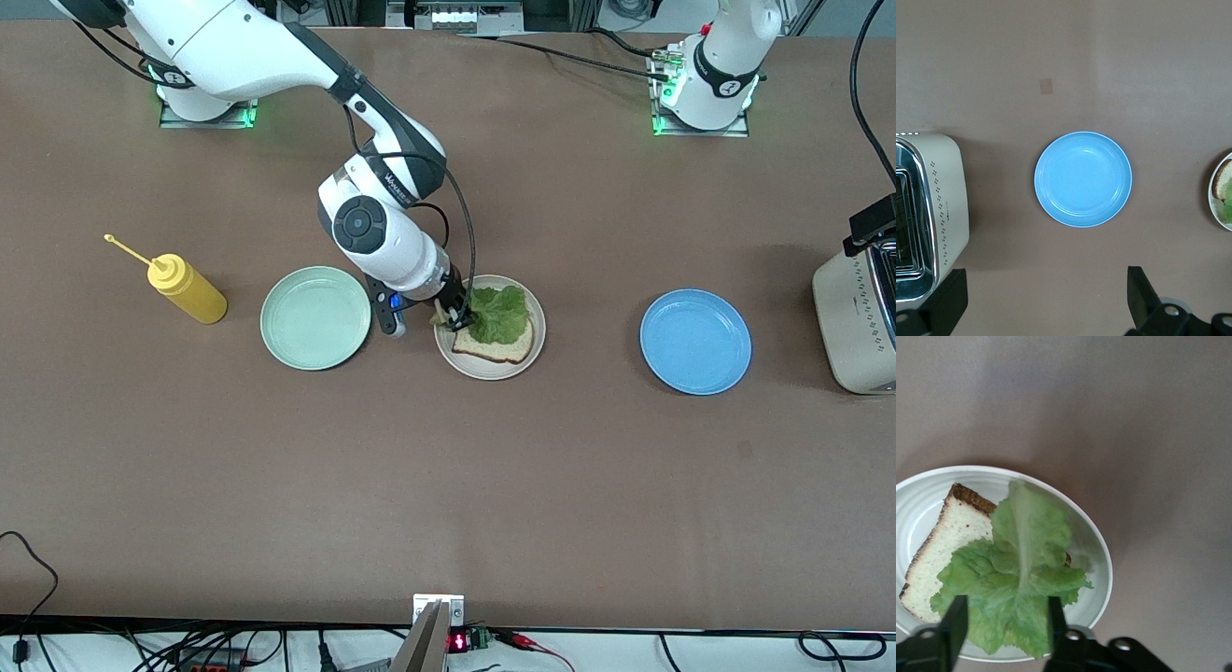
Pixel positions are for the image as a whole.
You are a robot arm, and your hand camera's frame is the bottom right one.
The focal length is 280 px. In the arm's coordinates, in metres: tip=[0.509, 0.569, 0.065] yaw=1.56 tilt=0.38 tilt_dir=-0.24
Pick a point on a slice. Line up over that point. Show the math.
Slice: pixel (943, 552)
Where the gripper would land: (1011, 600)
Error right in the image: about -0.060 m
Error up in the image: about -0.001 m
Image right, in the arm's axes = (cos(yaw), sin(yaw)) = (cos(1.56), sin(1.56)) = (0.011, 1.000)
Image up, in the arm's axes = (-sin(yaw), cos(yaw)) = (-1.000, 0.011)
Move = error right * image right + error up * image up = -0.060 * (0.011, 1.000) + (-0.001) * (-1.000, 0.011) = (0.000, -0.060) m
Target = tip + move = (0.509, 0.569) + (0.000, -0.060) = (0.509, 0.509) m
Distance to move = sqrt(0.000^2 + (-0.060)^2) = 0.060 m
Lined up before moving (within 0.02 m)? 0.060 >= 0.02, so no
